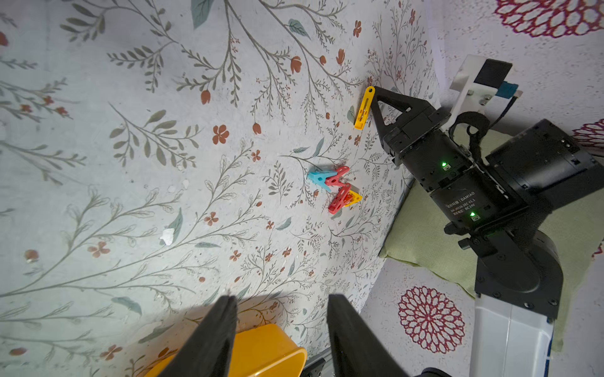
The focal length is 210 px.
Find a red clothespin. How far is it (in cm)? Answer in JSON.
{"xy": [338, 202], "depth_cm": 35.0}
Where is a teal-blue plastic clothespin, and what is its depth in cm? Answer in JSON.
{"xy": [319, 176], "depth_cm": 28.7}
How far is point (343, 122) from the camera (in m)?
0.30
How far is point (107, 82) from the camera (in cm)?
13.1
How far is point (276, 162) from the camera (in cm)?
24.4
